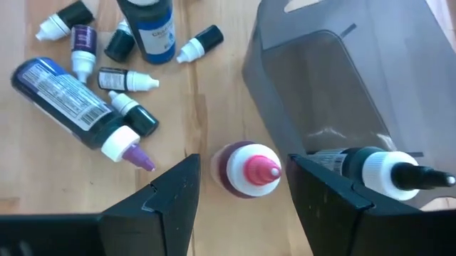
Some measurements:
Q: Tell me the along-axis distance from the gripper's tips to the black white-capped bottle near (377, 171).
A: Approx. 0.014 m.
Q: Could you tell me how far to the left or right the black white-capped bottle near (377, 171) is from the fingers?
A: Best guess: 0.071 m to the right.
